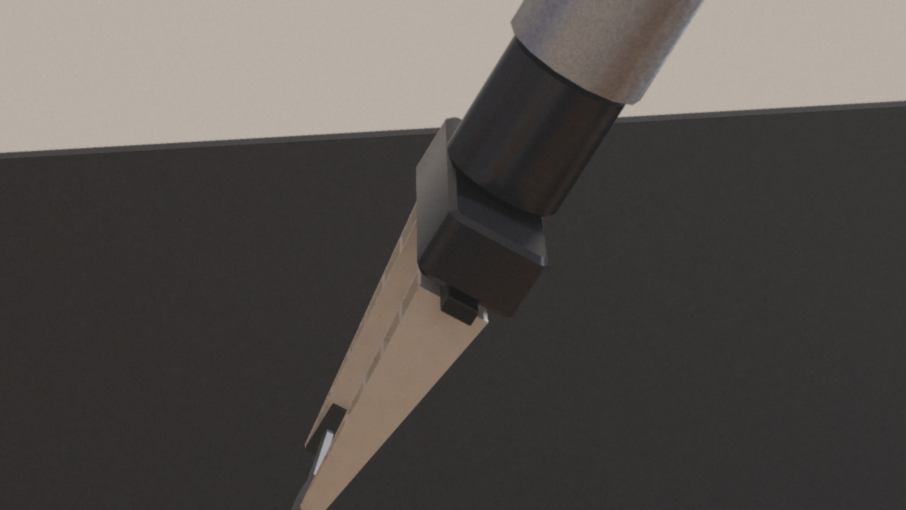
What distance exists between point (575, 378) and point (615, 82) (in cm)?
56.1

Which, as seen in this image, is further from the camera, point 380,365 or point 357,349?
point 357,349

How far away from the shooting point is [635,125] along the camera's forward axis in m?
1.450

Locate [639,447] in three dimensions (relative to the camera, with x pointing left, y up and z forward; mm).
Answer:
(-100, -103, 1483)

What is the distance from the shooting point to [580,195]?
1.449m

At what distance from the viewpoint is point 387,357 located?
0.943 m

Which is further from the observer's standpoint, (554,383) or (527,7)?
(554,383)

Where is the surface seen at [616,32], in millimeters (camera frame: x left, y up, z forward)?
(-54, 73, 910)

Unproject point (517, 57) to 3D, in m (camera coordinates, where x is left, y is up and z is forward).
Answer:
(-0.022, 0.066, 0.930)

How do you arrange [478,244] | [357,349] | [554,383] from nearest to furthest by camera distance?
[478,244] < [357,349] < [554,383]

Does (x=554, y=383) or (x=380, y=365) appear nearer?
(x=380, y=365)

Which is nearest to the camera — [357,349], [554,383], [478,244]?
[478,244]

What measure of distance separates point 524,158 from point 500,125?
0.014 metres

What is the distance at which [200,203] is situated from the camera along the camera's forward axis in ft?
4.584

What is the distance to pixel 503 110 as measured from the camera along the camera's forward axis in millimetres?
930

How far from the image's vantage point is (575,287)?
145.7cm

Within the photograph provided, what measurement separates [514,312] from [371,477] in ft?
1.753

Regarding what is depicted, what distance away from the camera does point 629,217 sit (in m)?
1.458

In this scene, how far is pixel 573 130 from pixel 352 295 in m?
0.511

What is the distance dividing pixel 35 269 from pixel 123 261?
44mm

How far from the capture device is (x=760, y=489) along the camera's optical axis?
1.506 m

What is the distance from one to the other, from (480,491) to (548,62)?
0.578 meters

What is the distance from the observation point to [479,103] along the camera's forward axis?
0.941 metres
